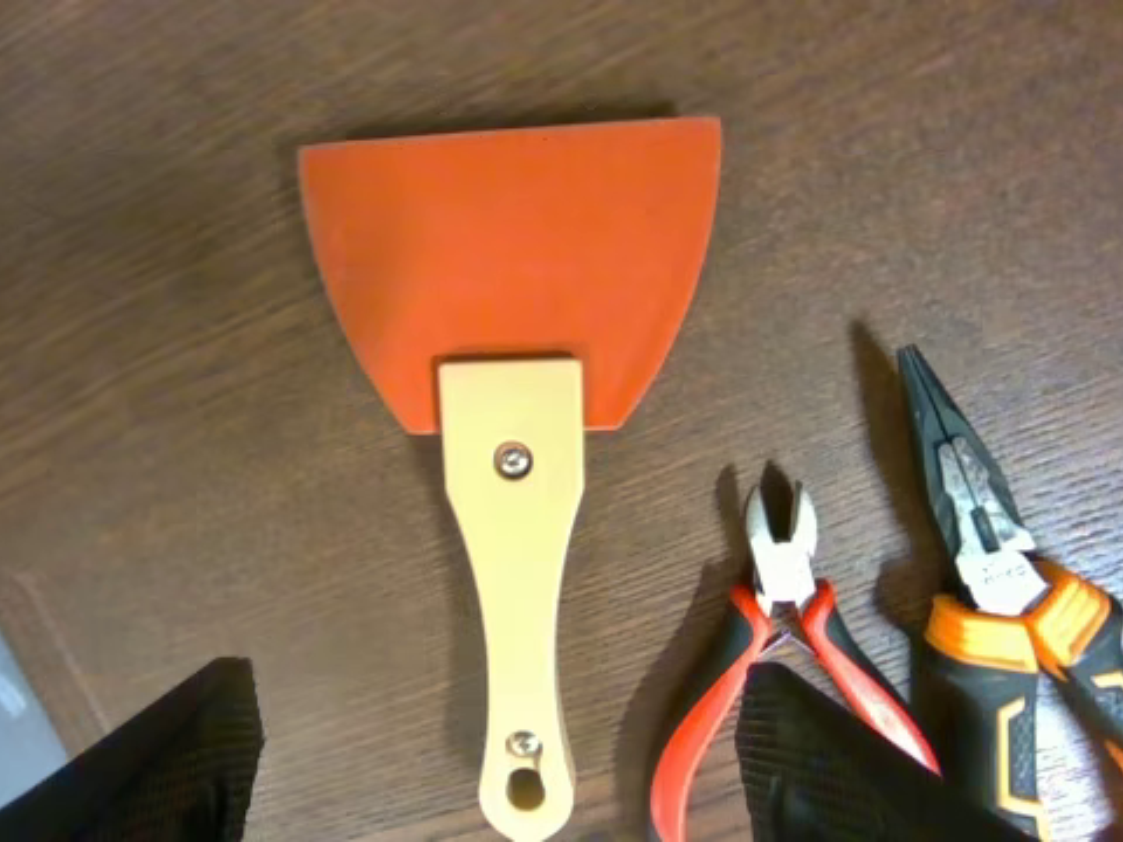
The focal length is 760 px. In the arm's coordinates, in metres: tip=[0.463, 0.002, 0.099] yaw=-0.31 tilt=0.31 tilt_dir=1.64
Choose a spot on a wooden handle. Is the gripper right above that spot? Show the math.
Wooden handle: at (513, 398)
Where the gripper would land: (535, 507)
Offset right in the image ≈ -0.006 m
Offset up in the image ≈ 0.026 m
Image right, in the arm's axes = (cos(yaw), sin(yaw)) = (cos(-0.31), sin(-0.31)) = (0.952, -0.305)
Image up, in the arm's axes = (-sin(yaw), cos(yaw)) = (0.305, 0.952)
Move = offset right × image right + offset up × image up = -0.006 × (0.952, -0.305) + 0.026 × (0.305, 0.952) = (0.002, 0.027) m
Target = tip + move = (0.463, 0.002) + (0.002, 0.027) = (0.465, 0.029) m
Distance to move = √(0.002² + 0.027²) = 0.027 m
Lined up (within 0.02 m)? 0.027 ≥ 0.02, so no
